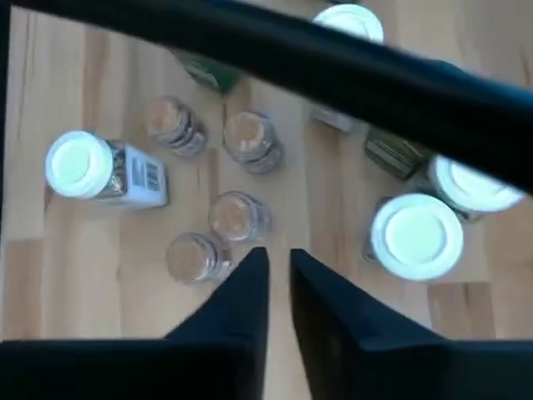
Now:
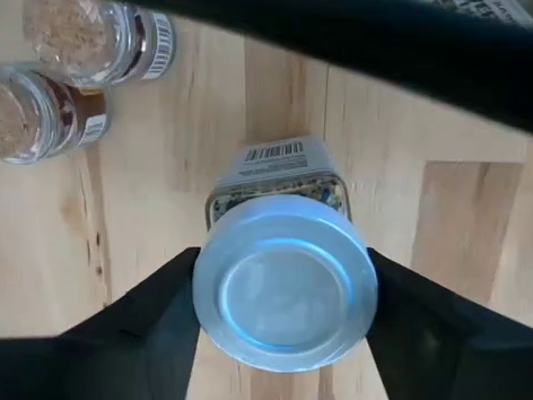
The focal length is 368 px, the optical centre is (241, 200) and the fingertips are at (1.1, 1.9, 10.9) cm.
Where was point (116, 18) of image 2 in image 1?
[253, 212]
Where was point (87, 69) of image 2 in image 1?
[237, 234]
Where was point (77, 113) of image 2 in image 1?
[220, 258]
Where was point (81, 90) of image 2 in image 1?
[222, 247]
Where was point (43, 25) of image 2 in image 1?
[219, 214]
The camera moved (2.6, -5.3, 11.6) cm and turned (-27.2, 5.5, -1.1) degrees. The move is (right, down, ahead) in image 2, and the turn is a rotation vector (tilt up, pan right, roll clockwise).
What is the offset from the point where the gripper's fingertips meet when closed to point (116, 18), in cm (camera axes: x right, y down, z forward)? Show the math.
In image 1: (253, 212)
Lens distortion: small
With the camera's turn undone = (253, 212) rotated by (27.2, -5.5, 1.1) degrees = (218, 25)
Disparity in x = 218 - 116 = 102 px
Pixels from centre = 218 - 241 = -23 px
Depth = (focal length · move right - pixels from centre · move ahead) / disparity = (368 · 2.6 - (-23) · 11.6) / 102 = (956.8 - (-266.8)) / 102 = 1223.6 / 102 = 12.0 cm
Right of the camera = (x - centre x) · depth / focal length = (116 - 241) · 12.0 / 368 = -4.1 cm
Down from the camera = (y - centre y) · depth / focal length = (18 - 200) · 12.0 / 368 = -5.9 cm
From the fingertips = (right, down, depth) - fingertips = (-4.1, -5.9, 12.0) - (1.1, 1.9, 10.9) = (-5.2, -7.8, 1.1) cm
Would the fingertips close on that exact spot? no
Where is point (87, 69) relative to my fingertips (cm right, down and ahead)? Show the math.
In image 1: (237, 234)
Lens distortion: small
With the camera's turn undone = (237, 234) rotated by (27.2, -5.5, 1.1) degrees = (200, 51)
Disparity in x = 200 - 87 = 113 px
Pixels from centre = 200 - 241 = -41 px
Depth = (focal length · move right - pixels from centre · move ahead) / disparity = (368 · 2.6 - (-41) · 11.6) / 113 = (956.8 - (-475.6)) / 113 = 1432.4 / 113 = 12.7 cm
Right of the camera = (x - centre x) · depth / focal length = (87 - 241) · 12.7 / 368 = -5.3 cm
Down from the camera = (y - centre y) · depth / focal length = (69 - 200) · 12.7 / 368 = -4.5 cm
From the fingertips = (right, down, depth) - fingertips = (-5.3, -4.5, 12.7) - (1.1, 1.9, 10.9) = (-6.4, -6.4, 1.8) cm
Would the fingertips close on that exact spot? no
